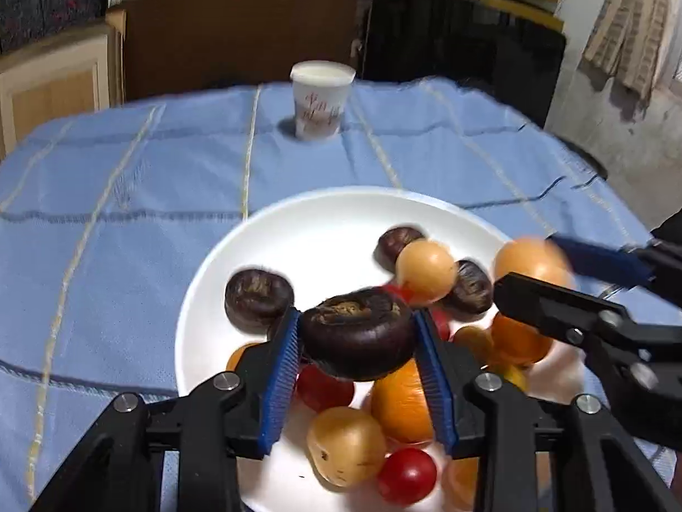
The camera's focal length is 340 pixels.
Query: The paper cup @ column 322, row 85 width? In inches, please.
Result: 2.4
Query: From where the camera stands, is the blue cloth or the paper cup @ column 322, row 85 closer?
Result: blue cloth
Query: What's the camera depth reading for the white plate? In inches, please.
Result: 10.1
